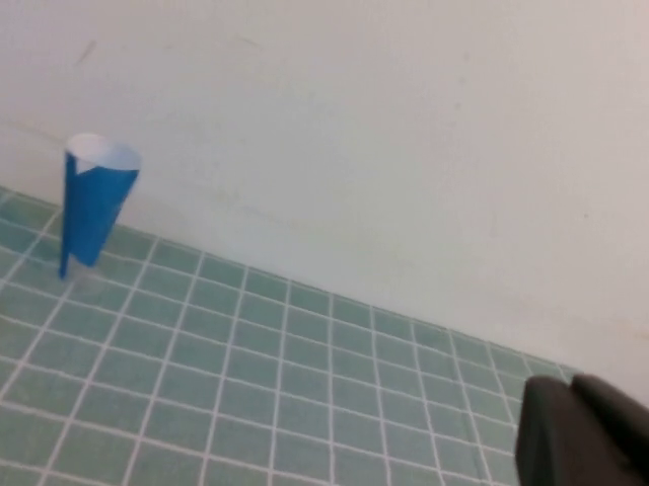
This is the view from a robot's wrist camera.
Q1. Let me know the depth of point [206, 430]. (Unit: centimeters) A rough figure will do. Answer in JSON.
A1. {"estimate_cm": 45}

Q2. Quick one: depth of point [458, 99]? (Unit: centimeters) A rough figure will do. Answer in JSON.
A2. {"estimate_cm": 55}

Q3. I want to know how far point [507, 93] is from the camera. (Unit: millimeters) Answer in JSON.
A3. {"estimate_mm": 550}

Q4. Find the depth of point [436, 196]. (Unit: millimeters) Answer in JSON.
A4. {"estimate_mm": 602}

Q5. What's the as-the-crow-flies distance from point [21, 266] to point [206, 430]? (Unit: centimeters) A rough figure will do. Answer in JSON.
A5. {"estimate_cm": 21}

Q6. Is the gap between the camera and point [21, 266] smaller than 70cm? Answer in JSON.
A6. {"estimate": true}

